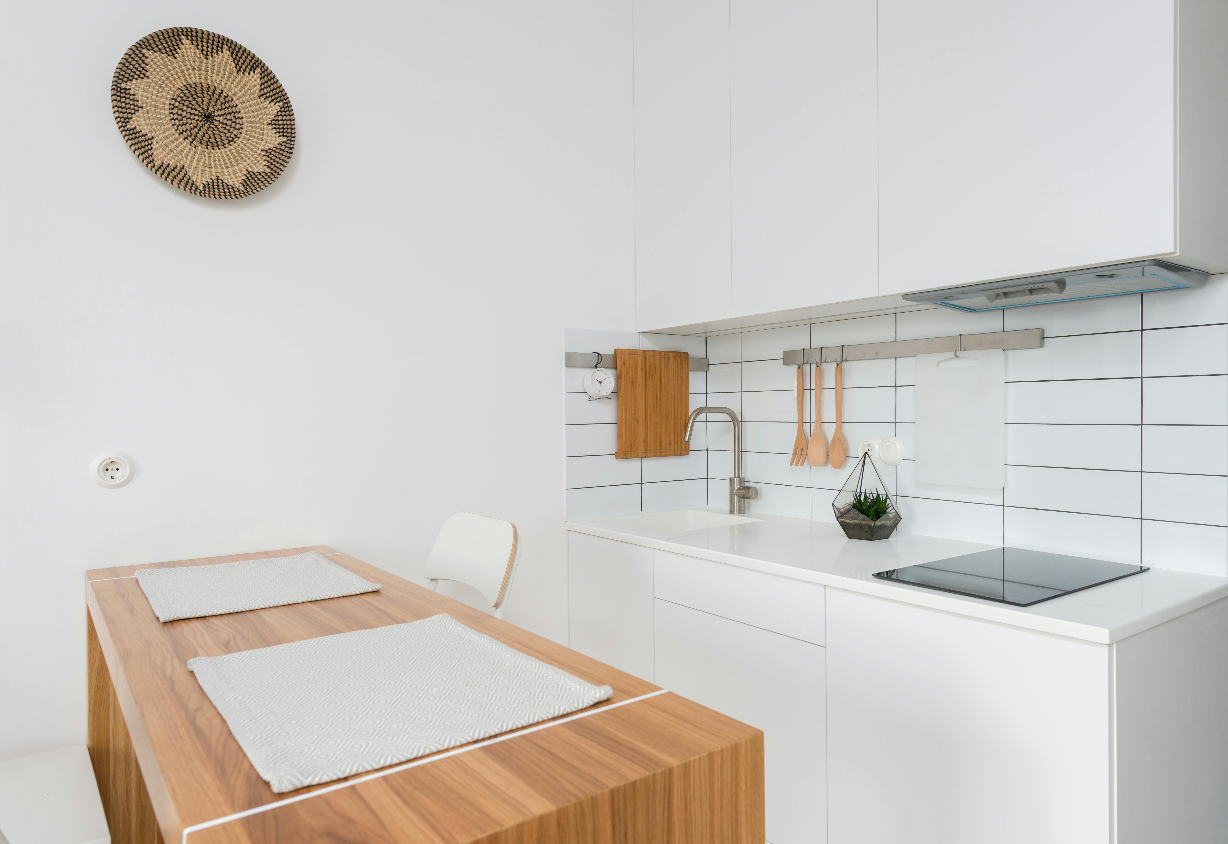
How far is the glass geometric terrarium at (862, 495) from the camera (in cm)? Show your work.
Edge pixels: (854, 467), (890, 535)
Physical size parallel to the image plane ≈ 21.7 cm
Size in pixels = sqrt((890 - 854)^2 + (535 - 467)^2) = 77 px
Focal length ≈ 730 px
Depth = focal length * physical size / size in pixels = 730 * 21.7 / 77 = 205.7 cm
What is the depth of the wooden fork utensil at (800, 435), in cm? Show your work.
Edge pixels: (803, 366), (795, 466)
Physical size parallel to the image plane ≈ 33.3 cm
Size in pixels = sqrt((803 - 795)^2 + (466 - 366)^2) = 100 px
Depth = focal length * physical size / size in pixels = 730 * 33.3 / 100 = 243.1 cm
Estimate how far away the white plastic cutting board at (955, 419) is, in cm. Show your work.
Edge pixels: (962, 351), (962, 487)
Physical size parallel to the image plane ≈ 36.8 cm
Size in pixels = 487 - 351 = 136 px
Depth = focal length * physical size / size in pixels = 730 * 36.8 / 136 = 197.5 cm
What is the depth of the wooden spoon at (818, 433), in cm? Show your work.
Edge pixels: (817, 364), (817, 466)
Physical size parallel to the image plane ≈ 33.0 cm
Size in pixels = 466 - 364 = 102 px
Depth = focal length * physical size / size in pixels = 730 * 33.0 / 102 = 236.2 cm
